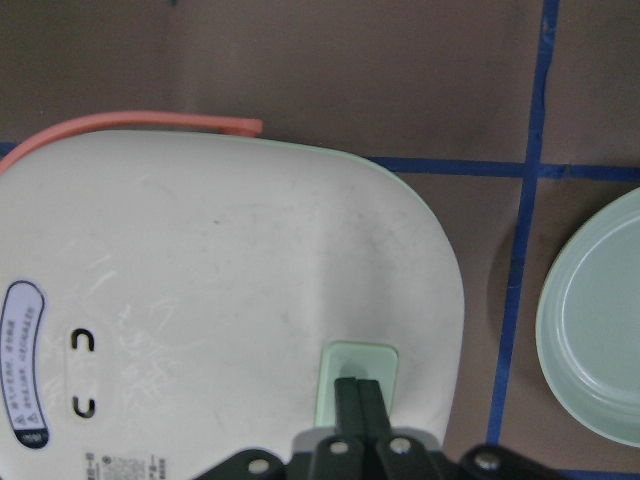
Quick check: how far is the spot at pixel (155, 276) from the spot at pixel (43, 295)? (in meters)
0.038 metres
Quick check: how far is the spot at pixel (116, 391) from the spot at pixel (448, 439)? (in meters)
0.289 metres
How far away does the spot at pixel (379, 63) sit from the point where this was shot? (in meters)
0.309 metres
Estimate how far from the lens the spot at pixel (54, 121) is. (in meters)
0.325 metres
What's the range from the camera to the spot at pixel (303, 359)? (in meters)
0.154 metres
